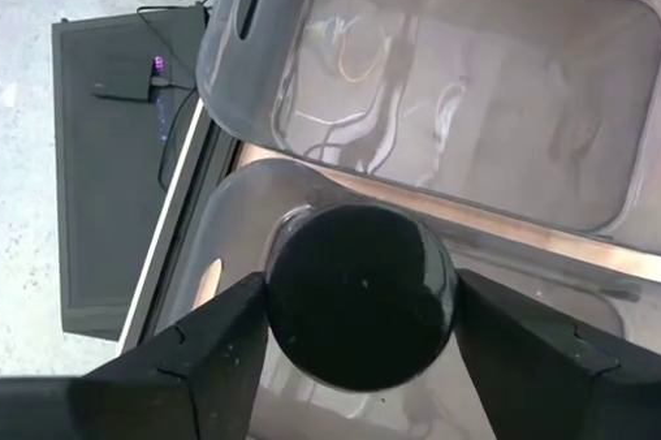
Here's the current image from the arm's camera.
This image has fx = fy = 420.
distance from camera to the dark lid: 93mm.
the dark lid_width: 41mm.
